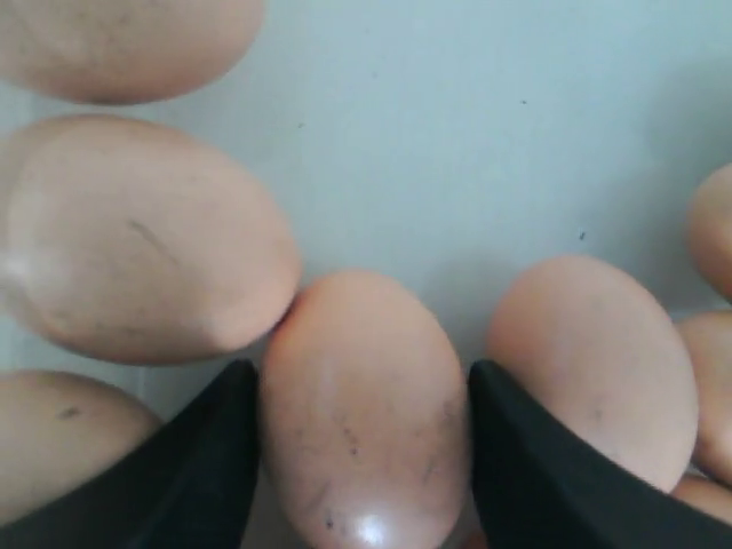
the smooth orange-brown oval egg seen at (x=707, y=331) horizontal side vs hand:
right
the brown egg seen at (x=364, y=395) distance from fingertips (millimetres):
24
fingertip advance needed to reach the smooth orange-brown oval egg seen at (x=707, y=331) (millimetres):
12
